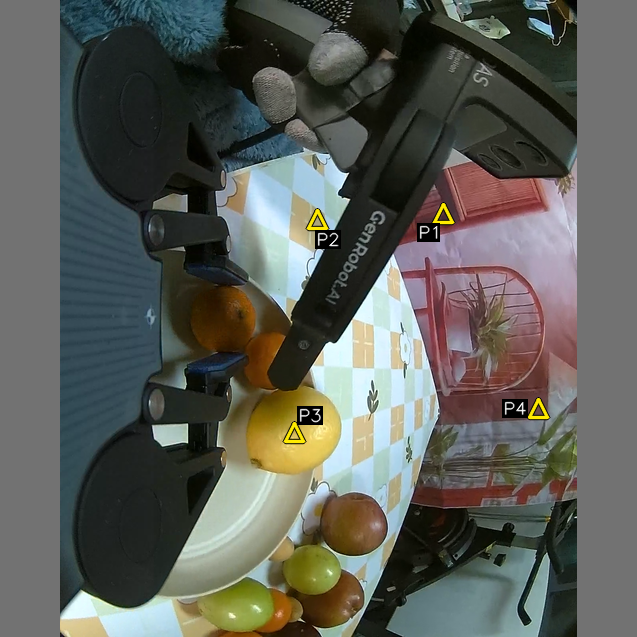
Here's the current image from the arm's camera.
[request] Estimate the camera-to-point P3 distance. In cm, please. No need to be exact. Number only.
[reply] 16
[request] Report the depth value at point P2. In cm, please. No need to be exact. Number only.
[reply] 30
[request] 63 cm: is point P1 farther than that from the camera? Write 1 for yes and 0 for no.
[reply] 1
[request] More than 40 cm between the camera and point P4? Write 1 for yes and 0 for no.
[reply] 1
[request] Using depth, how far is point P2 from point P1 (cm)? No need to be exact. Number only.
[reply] 67
